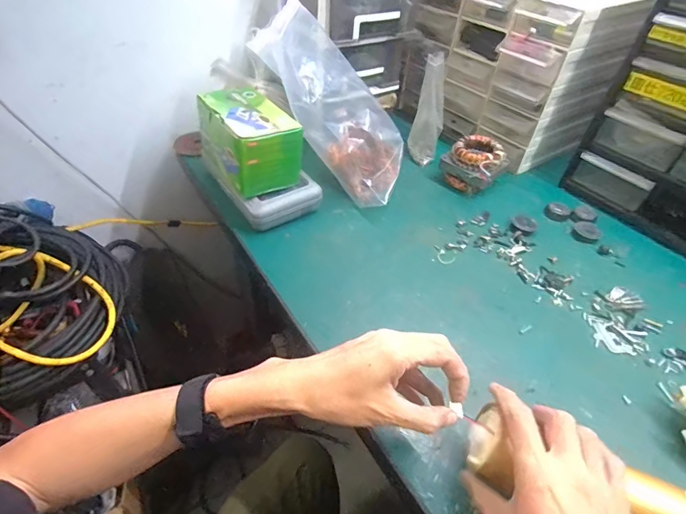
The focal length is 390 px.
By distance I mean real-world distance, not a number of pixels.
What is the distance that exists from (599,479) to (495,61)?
650mm

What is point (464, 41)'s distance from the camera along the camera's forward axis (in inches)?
29.50

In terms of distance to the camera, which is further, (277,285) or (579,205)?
(579,205)

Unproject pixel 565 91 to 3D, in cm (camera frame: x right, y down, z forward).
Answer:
(35.9, -26.9, 66.8)

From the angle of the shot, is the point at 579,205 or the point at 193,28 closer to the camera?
the point at 579,205

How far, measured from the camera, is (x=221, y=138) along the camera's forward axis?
59.4 centimetres

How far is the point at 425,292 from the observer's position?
0.543 metres

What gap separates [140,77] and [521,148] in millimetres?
766

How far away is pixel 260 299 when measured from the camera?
1134 mm

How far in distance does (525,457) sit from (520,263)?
13.52 inches

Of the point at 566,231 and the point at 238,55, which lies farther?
the point at 238,55

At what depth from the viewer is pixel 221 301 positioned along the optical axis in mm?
1098

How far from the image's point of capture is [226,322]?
3.662 feet

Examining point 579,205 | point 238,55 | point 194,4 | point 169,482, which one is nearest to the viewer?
point 579,205

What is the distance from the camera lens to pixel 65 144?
0.759 meters

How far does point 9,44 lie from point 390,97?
26.41 inches

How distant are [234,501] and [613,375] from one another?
1.787ft

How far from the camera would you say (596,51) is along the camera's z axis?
0.645m

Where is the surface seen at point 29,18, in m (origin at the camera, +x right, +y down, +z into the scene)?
(-0.504, -0.383, 0.592)

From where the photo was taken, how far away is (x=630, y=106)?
0.604 meters

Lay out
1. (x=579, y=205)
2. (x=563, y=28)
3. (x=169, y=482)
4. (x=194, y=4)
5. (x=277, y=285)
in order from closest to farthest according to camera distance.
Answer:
(x=277, y=285)
(x=563, y=28)
(x=579, y=205)
(x=194, y=4)
(x=169, y=482)

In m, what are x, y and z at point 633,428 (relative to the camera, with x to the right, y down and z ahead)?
(0.297, 0.177, 0.429)

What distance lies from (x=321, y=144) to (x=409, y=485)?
48.7 centimetres
